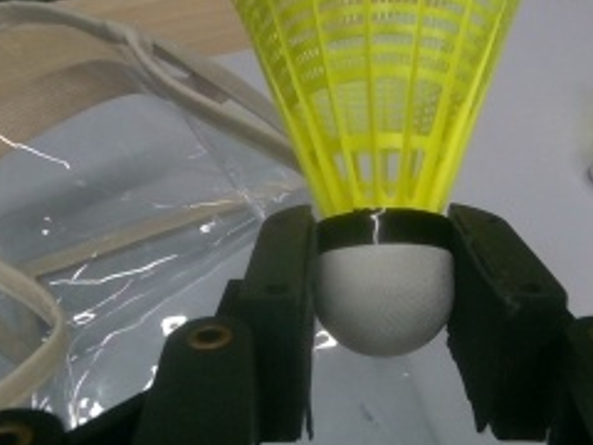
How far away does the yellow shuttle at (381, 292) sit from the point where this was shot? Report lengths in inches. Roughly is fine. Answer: I'd say 3 inches.
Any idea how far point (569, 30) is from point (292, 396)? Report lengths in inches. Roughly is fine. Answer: About 19 inches, straight-line.
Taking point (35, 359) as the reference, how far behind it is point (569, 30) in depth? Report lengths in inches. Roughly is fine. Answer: Close to 11 inches.
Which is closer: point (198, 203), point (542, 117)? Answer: The closer one is point (198, 203).
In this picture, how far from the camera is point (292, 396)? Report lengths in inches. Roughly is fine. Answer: Somewhere near 3 inches.
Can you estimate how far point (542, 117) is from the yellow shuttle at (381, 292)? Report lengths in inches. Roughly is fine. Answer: Estimated: 15 inches.
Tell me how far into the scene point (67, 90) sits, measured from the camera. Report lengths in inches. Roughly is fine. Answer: 11 inches or so.
